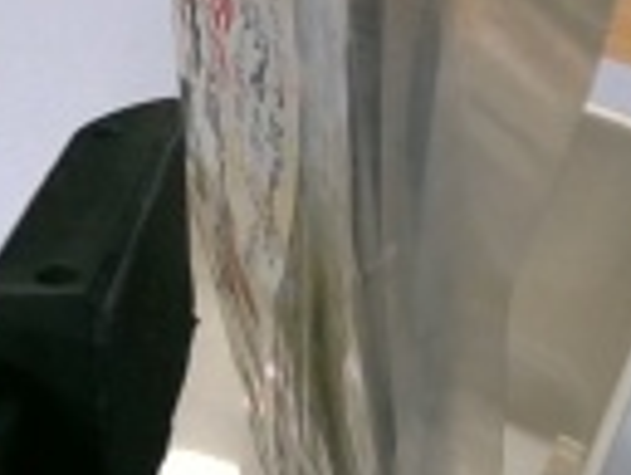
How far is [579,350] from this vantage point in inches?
10.85

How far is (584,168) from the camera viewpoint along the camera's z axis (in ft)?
0.81

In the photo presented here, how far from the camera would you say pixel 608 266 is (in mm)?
256

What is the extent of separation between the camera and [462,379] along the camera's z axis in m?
0.10

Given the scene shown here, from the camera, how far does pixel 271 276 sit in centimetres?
14.3

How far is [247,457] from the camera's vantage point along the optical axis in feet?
0.95

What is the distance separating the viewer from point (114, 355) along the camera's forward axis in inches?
2.89

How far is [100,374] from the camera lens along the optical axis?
72 mm

